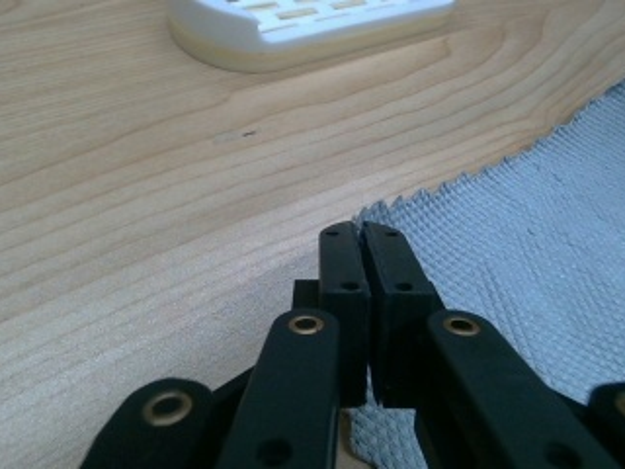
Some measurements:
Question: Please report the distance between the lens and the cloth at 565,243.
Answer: 153 millimetres

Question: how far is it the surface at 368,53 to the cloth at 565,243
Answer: 125 millimetres

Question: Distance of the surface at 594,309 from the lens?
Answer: 129 millimetres

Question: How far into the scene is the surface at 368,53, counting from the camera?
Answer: 207 millimetres

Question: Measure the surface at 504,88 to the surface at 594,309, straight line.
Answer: 127 millimetres

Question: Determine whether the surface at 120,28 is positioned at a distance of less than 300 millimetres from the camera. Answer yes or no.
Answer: yes

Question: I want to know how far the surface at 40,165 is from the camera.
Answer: 135 millimetres

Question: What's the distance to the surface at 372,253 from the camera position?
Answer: 89 millimetres

